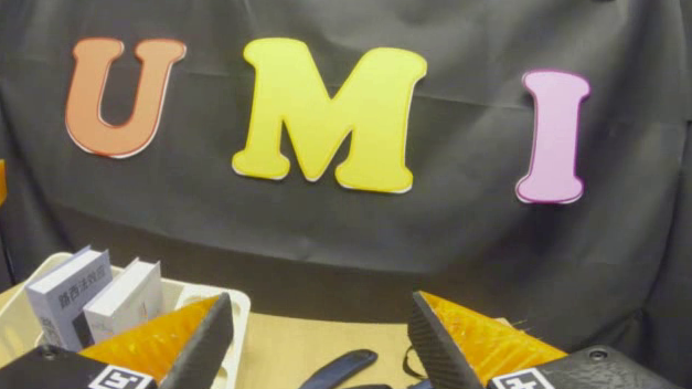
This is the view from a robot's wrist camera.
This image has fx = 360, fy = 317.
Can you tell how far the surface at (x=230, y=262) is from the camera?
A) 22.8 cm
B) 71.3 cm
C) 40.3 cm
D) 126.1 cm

B

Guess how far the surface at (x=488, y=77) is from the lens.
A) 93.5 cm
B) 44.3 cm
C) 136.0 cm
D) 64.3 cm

D

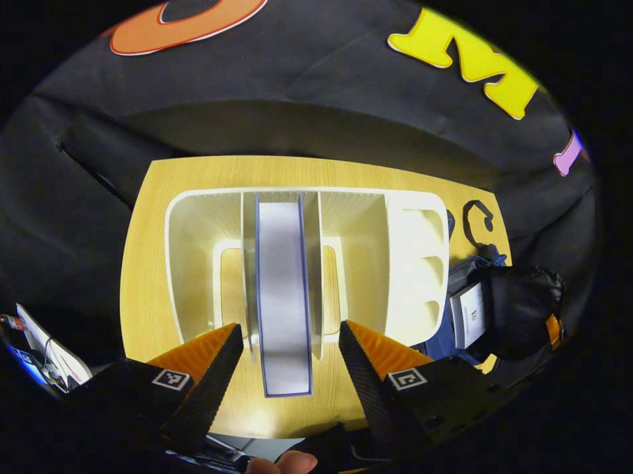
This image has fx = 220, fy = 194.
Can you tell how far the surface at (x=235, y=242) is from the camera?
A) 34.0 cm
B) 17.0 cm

A

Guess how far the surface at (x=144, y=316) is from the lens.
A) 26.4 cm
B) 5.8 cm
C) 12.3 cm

A

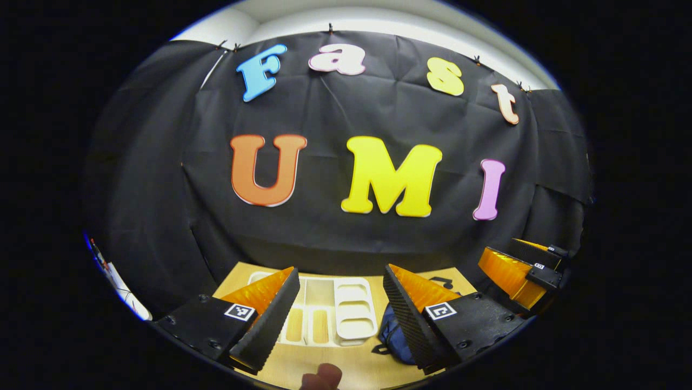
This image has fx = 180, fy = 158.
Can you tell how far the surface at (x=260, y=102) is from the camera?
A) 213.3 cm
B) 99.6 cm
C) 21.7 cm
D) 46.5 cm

D

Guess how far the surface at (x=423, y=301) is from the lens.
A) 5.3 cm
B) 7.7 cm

B

